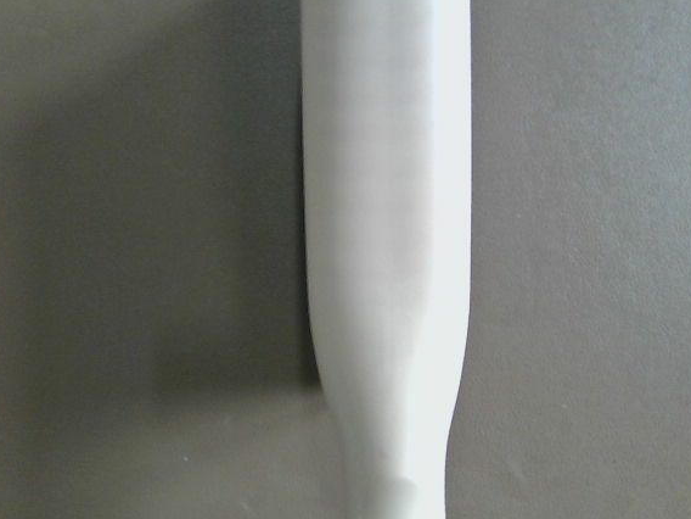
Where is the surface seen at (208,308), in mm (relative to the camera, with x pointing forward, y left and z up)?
(193, 47, -17)

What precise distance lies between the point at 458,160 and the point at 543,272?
0.252 feet

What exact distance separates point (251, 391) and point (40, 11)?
0.491 feet

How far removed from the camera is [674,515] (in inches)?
7.52

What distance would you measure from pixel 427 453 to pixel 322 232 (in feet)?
0.175

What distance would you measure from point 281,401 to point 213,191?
7.6cm

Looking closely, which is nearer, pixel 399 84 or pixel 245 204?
pixel 399 84

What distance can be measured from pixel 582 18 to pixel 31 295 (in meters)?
0.211

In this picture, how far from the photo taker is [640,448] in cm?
19.1

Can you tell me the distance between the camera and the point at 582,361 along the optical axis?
19.2 centimetres

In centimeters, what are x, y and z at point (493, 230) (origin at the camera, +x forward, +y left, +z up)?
(19.2, -5.0, 1.0)

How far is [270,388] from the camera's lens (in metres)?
0.192

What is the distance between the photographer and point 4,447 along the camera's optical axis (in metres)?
0.193

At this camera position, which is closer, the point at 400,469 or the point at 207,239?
the point at 400,469

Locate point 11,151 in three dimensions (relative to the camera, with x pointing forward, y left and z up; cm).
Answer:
(19.3, 11.5, 3.7)

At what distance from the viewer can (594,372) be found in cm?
19.2

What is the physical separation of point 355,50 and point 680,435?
6.56 inches

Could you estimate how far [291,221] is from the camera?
0.631 ft

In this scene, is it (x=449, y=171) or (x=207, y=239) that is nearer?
(x=449, y=171)

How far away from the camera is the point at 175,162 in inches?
7.59

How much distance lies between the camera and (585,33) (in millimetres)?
192
